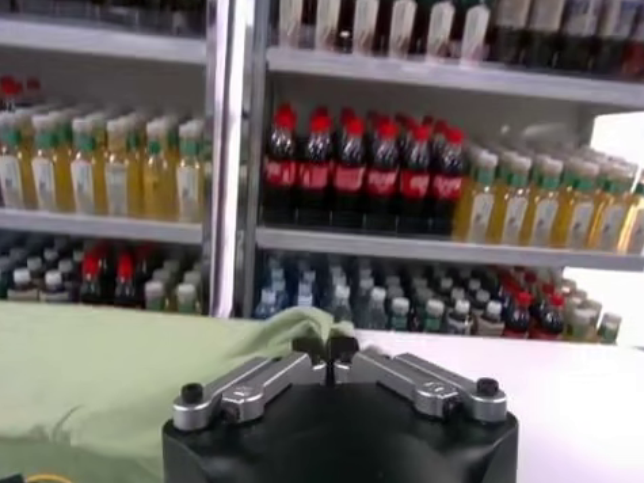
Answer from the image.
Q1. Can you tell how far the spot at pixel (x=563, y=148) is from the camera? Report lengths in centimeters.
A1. 117.0

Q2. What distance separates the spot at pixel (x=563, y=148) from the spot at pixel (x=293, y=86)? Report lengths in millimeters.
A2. 716

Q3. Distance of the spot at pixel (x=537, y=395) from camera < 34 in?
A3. yes

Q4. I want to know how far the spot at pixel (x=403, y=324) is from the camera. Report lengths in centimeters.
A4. 102.1

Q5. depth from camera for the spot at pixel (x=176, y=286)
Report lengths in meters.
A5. 1.031

